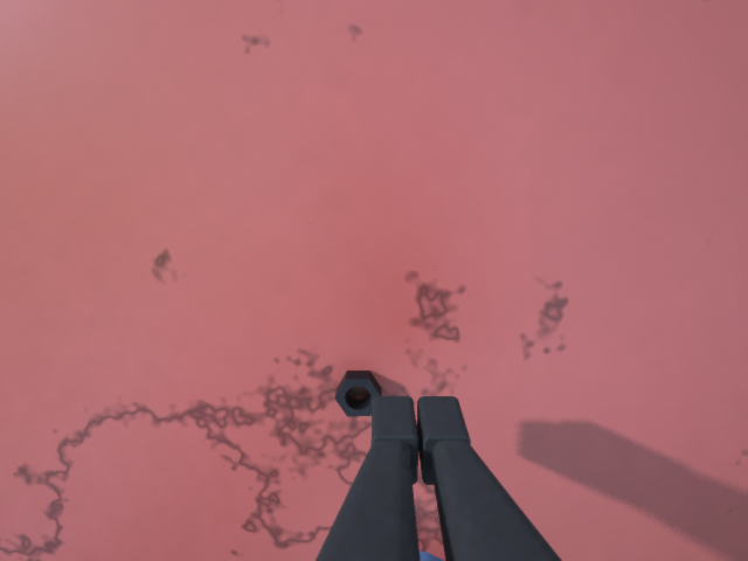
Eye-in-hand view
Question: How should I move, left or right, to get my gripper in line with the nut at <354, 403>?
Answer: left

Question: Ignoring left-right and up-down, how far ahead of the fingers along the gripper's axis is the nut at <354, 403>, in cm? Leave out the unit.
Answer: 2.5

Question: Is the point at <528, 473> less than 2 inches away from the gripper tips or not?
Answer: nope

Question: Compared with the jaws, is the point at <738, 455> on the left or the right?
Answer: right

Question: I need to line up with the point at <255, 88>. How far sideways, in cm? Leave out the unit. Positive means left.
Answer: 4.5

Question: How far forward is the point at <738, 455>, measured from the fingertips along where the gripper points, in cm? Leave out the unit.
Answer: 2.7

